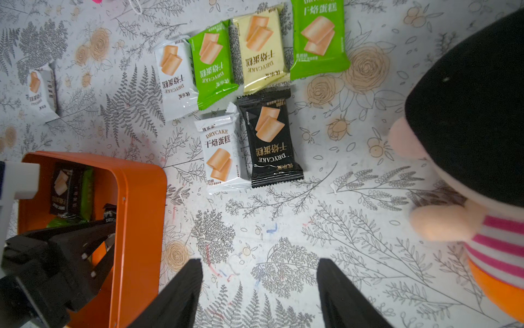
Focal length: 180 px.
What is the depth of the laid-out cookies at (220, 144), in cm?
18.2
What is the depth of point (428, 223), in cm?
13.6
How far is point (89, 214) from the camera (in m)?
0.274
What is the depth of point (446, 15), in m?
0.150
